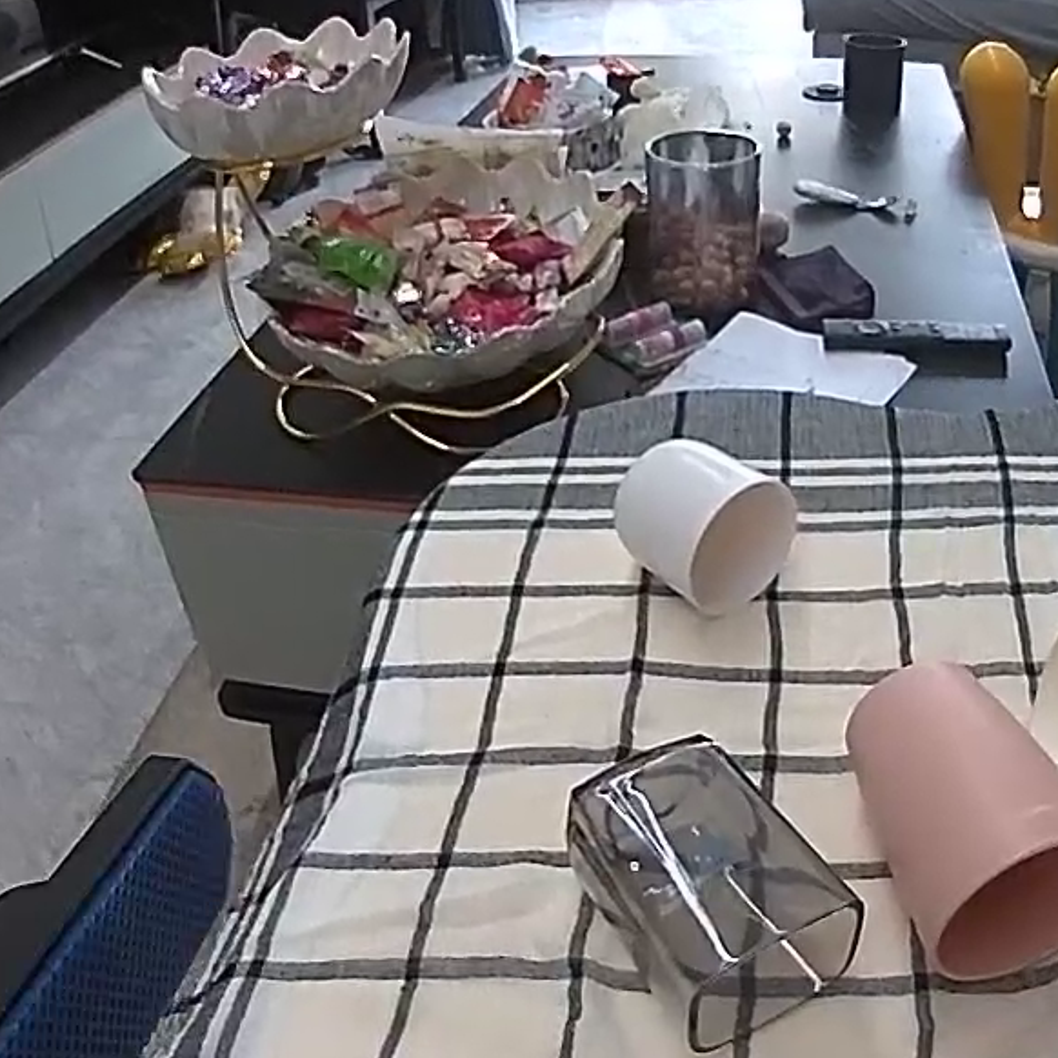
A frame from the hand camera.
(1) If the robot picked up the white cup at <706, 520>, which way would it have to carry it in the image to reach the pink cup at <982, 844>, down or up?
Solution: Down
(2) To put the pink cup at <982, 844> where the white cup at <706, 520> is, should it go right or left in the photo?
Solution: Left
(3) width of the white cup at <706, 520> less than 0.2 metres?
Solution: Yes
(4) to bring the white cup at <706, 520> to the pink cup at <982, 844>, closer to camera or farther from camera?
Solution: Closer
